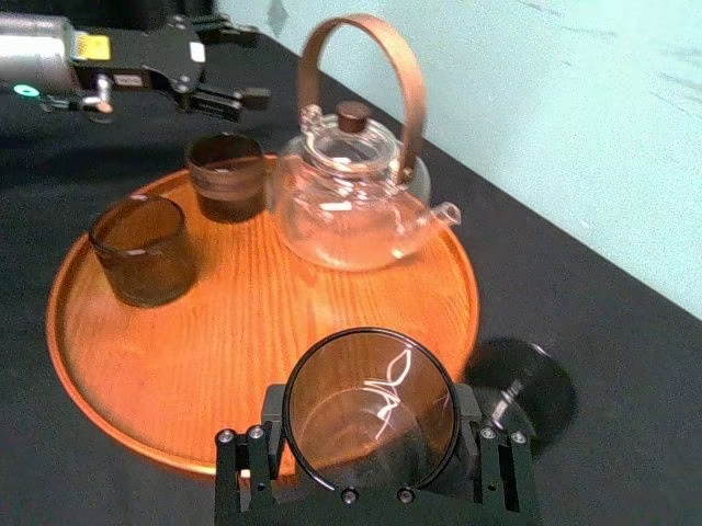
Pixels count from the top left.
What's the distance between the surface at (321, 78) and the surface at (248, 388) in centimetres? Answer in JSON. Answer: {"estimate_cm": 55.8}
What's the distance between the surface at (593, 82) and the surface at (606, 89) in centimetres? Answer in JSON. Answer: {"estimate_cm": 1.3}
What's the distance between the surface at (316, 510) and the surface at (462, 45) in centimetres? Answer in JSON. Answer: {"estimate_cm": 49.0}
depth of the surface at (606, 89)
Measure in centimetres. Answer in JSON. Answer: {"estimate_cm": 37.1}
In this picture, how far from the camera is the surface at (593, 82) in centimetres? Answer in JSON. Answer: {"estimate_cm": 37.7}
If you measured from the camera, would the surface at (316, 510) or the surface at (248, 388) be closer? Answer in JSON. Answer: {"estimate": "surface at (316, 510)"}
